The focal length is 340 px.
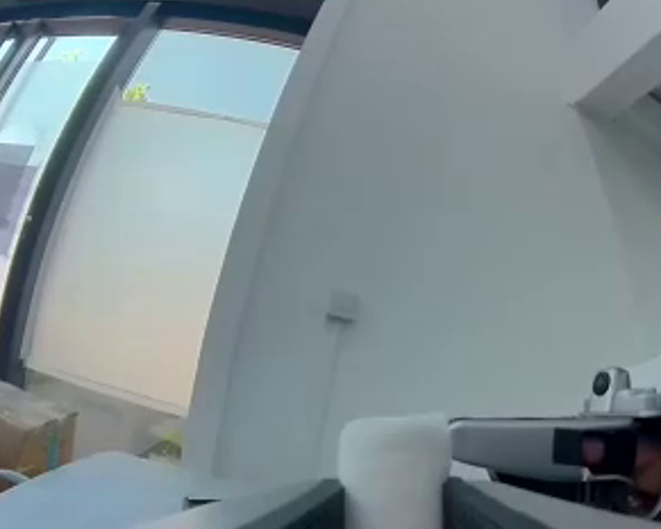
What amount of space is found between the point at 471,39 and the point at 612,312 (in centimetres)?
126.1

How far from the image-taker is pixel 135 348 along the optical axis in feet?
4.185

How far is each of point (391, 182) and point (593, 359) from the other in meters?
0.970

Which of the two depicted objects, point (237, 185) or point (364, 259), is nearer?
point (364, 259)

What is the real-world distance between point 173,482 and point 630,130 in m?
2.194

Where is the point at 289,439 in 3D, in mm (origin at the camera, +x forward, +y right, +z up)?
(906, -129, -495)

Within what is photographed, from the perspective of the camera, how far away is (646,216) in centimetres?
114.9

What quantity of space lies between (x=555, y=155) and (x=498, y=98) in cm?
31.7

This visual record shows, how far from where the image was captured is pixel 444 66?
48.35 inches

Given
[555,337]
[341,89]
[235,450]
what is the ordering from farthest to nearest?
[341,89] > [555,337] > [235,450]

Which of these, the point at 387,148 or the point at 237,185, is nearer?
the point at 387,148

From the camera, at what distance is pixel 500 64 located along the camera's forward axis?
1.258 metres

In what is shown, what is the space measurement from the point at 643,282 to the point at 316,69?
1.535 metres

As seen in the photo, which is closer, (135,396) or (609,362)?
(609,362)

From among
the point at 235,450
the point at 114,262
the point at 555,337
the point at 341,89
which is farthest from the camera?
the point at 114,262

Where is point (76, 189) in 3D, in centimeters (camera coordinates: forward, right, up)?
(139.8, -113.0, 35.9)

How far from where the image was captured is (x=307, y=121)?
1.138 m

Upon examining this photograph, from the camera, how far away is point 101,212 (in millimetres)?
1382

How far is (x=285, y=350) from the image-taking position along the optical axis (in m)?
0.967

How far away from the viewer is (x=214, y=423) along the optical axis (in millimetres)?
890

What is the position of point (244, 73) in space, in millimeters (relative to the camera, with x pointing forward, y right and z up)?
(1575, -422, 910)

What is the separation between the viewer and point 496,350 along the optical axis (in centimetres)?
98.8

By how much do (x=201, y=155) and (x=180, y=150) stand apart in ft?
0.325
